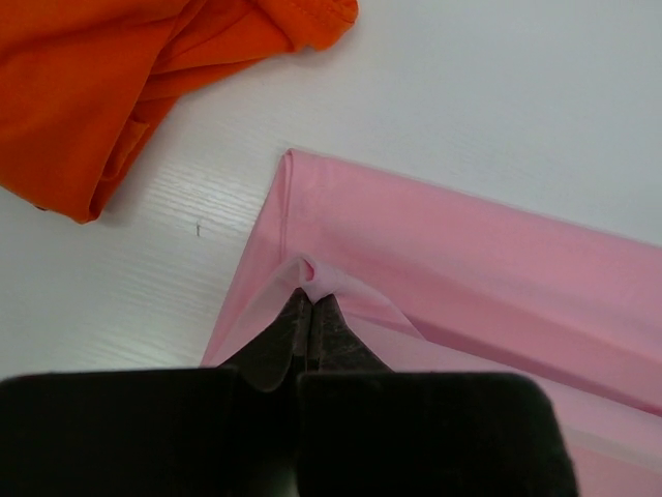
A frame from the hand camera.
Operator: How far apart are the point at (445, 178) and the point at (414, 305) in real space, point to point (meters)?
Robot: About 0.078 m
Operator: Depth estimate for the point at (215, 195), please. (in meters)
Robot: About 0.229 m
Operator: Tell me the distance from the camera to the point at (247, 264). (in meters)
Robot: About 0.232 m
